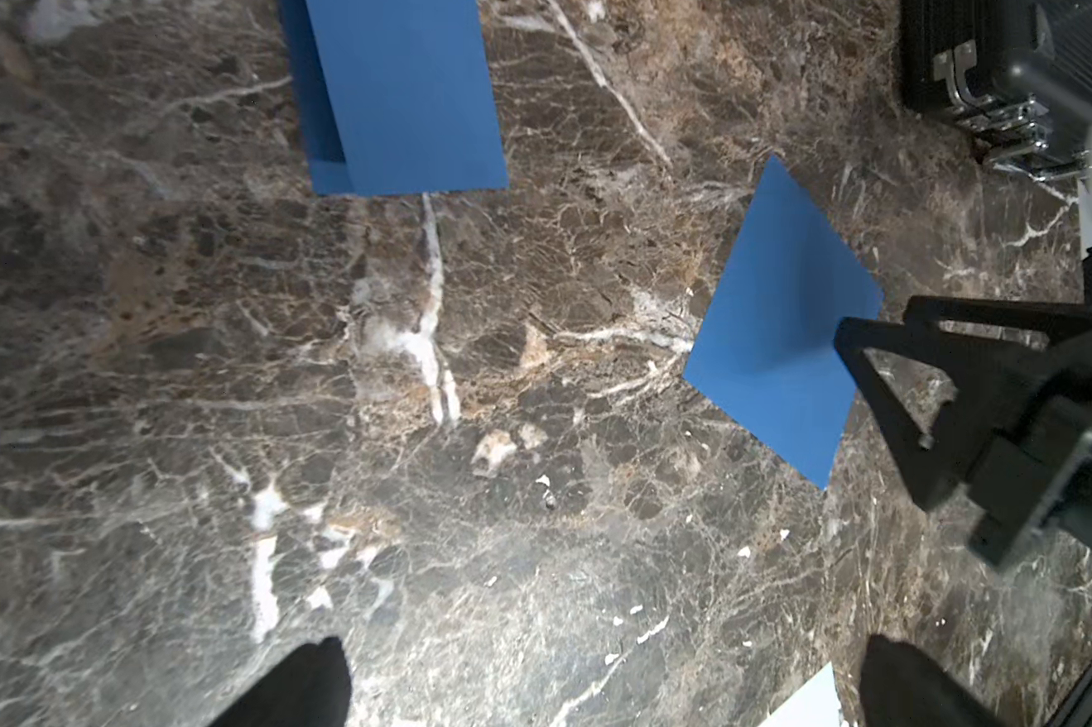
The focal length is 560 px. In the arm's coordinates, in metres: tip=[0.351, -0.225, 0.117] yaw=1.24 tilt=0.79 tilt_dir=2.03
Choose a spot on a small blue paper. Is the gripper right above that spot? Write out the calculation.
Small blue paper: pixel (767, 371)
Going straight down, the gripper lands at: (425, 538)
Error right in the picture ≈ 0.164 m
Error up in the picture ≈ 0.052 m
Picture right, in the arm's axes = (cos(yaw), sin(yaw)) = (cos(1.24), sin(1.24)) = (0.325, 0.946)
Picture up, in the arm's axes = (-sin(yaw), cos(yaw)) = (-0.946, 0.325)
Move = error right × picture right + error up × picture up = 0.164 × (0.325, 0.946) + 0.052 × (-0.946, 0.325) = (0.004, 0.172) m
Target = tip + move = (0.351, -0.225) + (0.004, 0.172) = (0.355, -0.053) m
Distance to move = √(0.004² + 0.172²) = 0.172 m
Lined up (within 0.02 m)? 0.172 ≥ 0.02, so no
